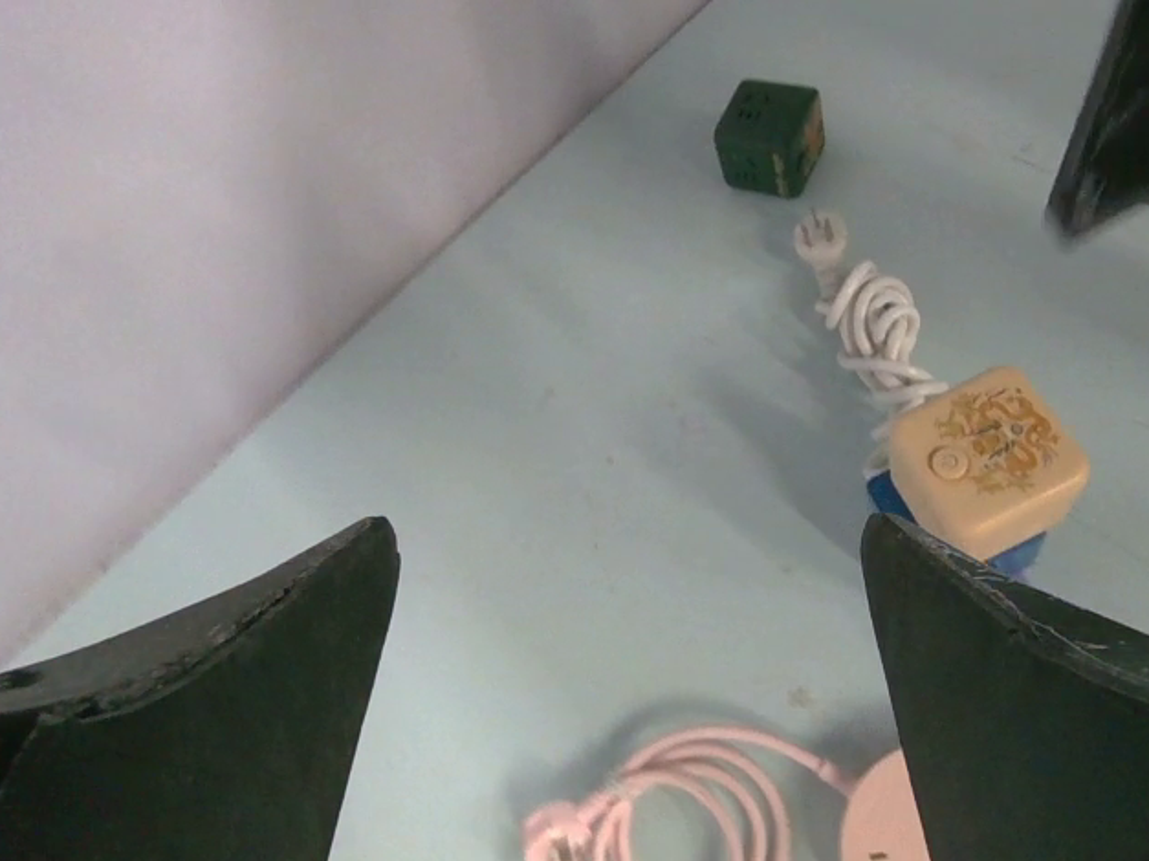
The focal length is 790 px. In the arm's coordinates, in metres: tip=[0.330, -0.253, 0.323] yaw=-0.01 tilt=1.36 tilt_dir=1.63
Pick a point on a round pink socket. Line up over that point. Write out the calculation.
Round pink socket: at (880, 838)
Going straight down, the gripper lands at: (802, 729)
Error right in the image: about 0.035 m
Error up in the image: about -0.052 m
Image right, in the arm's axes = (cos(yaw), sin(yaw)) = (cos(-0.01), sin(-0.01)) = (1.000, -0.010)
Image up, in the arm's axes = (-sin(yaw), cos(yaw)) = (0.010, 1.000)
Move = error right * image right + error up * image up = 0.035 * (1.000, -0.010) + (-0.052) * (0.010, 1.000) = (0.034, -0.052) m
Goal = tip + move = (0.330, -0.253) + (0.034, -0.052) = (0.364, -0.305) m
Distance to move = sqrt(0.034^2 + (-0.052)^2) = 0.062 m
Lined up to begin with (within 0.02 m)? 0.062 >= 0.02, so no
